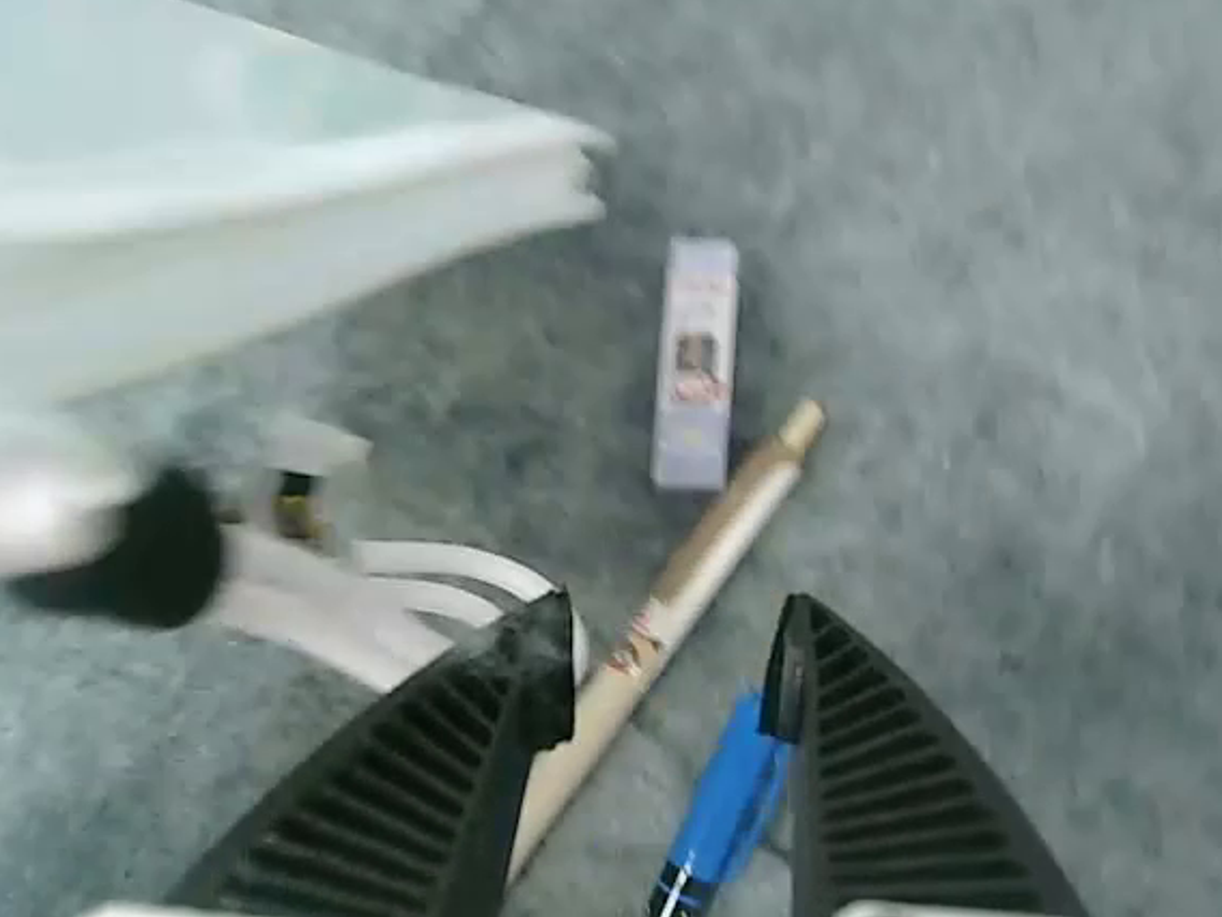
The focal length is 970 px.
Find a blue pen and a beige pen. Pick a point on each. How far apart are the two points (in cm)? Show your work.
Blue pen: pixel (741, 786), depth ≈ 21.6 cm
Beige pen: pixel (702, 565), depth ≈ 23.4 cm
Gap in the image plane ≈ 4.8 cm
Depth gap = 23.4 − 21.6 = 1.8 cm
Straight-line distance = √(gap in the image plane² + depth gap²) = √(4.8² + 1.8²) = 5.1 cm
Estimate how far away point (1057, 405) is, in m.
0.26
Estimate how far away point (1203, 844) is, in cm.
21.7
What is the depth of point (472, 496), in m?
0.26
